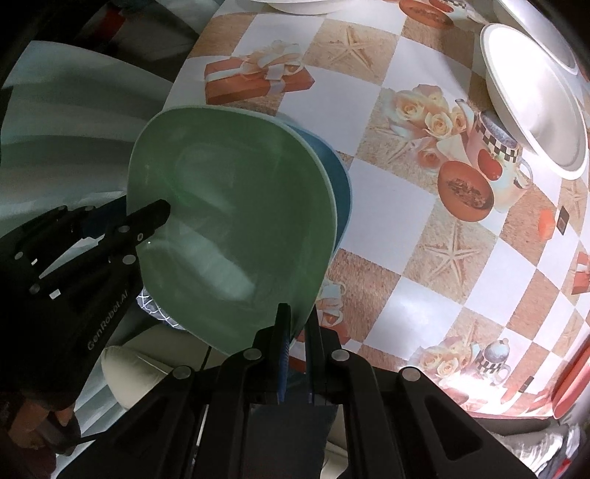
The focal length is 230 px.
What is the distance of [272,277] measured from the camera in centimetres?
16.0

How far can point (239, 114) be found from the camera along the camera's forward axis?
0.300ft

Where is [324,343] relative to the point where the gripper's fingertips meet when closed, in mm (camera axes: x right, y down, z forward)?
(10, 4, -42)

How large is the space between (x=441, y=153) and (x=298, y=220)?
118mm

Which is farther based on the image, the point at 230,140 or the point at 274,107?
the point at 274,107

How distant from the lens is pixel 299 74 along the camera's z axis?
5.39 inches

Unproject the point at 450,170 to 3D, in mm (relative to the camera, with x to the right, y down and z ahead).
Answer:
(113, -57, 135)

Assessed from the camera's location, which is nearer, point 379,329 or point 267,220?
point 267,220

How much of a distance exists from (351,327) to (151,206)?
181 millimetres

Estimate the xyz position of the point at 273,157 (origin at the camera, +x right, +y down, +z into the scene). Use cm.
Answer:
(-1.4, -5.1, 12.1)

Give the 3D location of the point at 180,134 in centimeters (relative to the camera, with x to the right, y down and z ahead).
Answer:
(-7.2, -6.8, 11.2)

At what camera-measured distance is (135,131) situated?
39.1 cm

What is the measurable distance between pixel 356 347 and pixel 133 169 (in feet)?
0.731

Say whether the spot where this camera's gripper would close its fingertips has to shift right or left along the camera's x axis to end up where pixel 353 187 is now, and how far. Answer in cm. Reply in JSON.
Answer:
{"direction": "right", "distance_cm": 3.8}

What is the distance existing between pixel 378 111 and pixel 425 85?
49 mm

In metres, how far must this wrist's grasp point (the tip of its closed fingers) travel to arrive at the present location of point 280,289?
0.033

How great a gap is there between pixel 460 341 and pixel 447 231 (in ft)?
0.367

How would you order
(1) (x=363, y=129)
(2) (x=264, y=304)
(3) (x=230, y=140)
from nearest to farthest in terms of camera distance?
(3) (x=230, y=140) → (1) (x=363, y=129) → (2) (x=264, y=304)

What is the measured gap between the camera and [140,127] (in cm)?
39.8

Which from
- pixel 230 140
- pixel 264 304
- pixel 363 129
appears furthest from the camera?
pixel 264 304

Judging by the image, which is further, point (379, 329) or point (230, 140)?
point (379, 329)

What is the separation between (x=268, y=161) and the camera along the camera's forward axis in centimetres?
12.5

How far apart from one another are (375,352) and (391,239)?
105 mm

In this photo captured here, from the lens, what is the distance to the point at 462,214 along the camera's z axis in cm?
14.0

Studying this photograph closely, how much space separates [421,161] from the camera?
0.138 m

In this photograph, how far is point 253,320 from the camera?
16.4 cm

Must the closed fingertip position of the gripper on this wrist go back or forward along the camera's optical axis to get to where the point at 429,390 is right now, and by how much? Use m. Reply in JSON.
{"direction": "back", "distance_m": 0.075}
